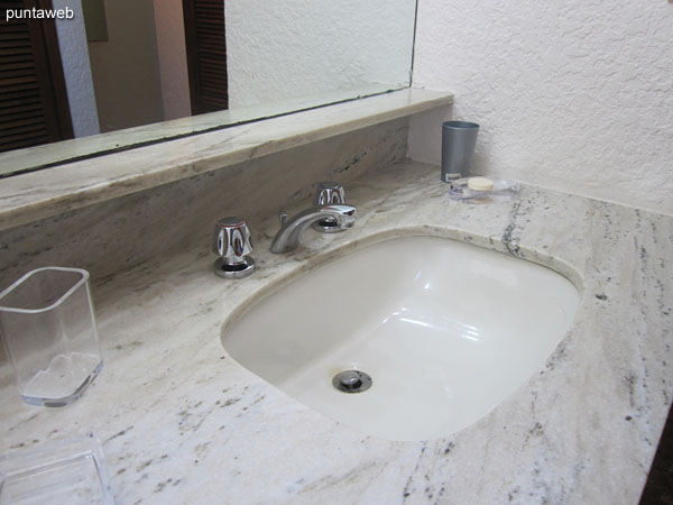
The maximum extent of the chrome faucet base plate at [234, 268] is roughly 0.05 m.
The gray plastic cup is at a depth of 1.47 m.
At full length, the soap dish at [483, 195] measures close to 0.11 m.
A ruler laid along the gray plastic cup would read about 0.10 m.
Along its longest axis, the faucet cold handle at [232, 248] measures 0.08 m.
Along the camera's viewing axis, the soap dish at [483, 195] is 1.45 m out.
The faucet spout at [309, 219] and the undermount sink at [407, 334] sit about 0.24 m from each other.
